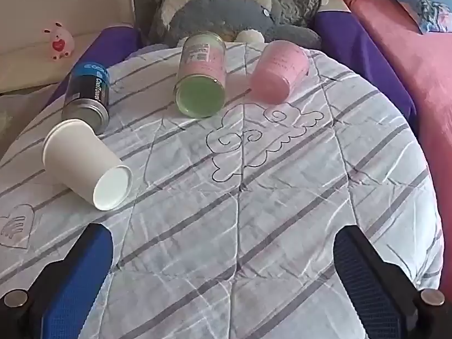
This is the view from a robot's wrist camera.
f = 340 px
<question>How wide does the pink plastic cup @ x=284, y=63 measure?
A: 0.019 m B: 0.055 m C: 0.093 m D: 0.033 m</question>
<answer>B: 0.055 m</answer>
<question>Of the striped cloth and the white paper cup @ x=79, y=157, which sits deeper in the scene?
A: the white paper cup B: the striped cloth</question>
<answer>A: the white paper cup</answer>
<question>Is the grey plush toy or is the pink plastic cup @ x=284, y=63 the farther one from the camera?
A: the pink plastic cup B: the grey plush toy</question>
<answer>B: the grey plush toy</answer>
